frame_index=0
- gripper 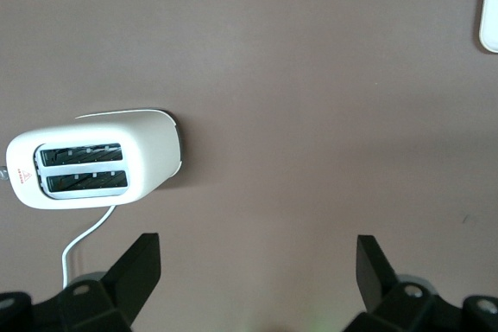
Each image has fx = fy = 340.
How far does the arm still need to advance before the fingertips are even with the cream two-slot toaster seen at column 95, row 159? 0.348 m
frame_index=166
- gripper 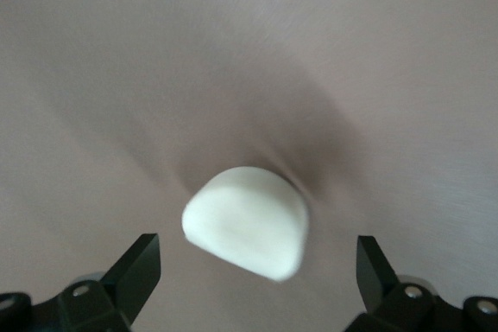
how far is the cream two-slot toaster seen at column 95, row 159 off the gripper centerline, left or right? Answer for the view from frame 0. Left: 0.274 m
